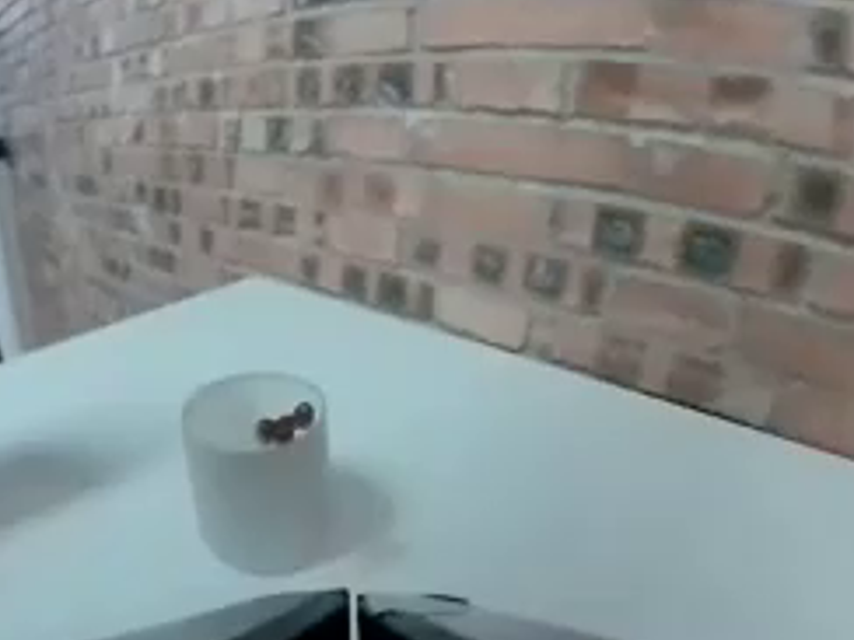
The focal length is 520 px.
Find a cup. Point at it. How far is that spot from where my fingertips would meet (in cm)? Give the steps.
Where the fingertips would meet: pixel (322, 579), depth ~ 10.7 cm
Cup: pixel (253, 470), depth ~ 26.4 cm
Forward = object depth - fingertip depth = 26.4 - 10.7 = 15.7 cm
Right of the fingertips ~ -4.5 cm
Down from the fingertips ~ 1.8 cm
Total distance = sqrt(forward**2 + right**2 + down**2) = sqrt(15.7**2 + (-4.5)**2 + 1.8**2) = 16.4 cm
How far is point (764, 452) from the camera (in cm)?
38.1
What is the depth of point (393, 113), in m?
0.573
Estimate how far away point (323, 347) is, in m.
0.578
